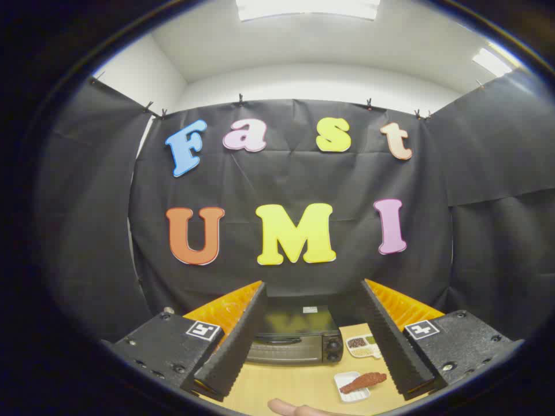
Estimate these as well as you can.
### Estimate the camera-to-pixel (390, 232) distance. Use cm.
74.3 cm, roughly.

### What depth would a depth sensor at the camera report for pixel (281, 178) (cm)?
Looks like 85.5 cm.

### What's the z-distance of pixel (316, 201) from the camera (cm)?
Roughly 82.9 cm from the viewpoint.

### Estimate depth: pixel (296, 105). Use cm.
Around 94.0 cm.

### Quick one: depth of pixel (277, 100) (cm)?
That's 94.7 cm.

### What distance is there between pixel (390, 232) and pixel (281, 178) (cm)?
About 59.1 cm apart.

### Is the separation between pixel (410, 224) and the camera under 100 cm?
yes

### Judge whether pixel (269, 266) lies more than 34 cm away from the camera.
yes

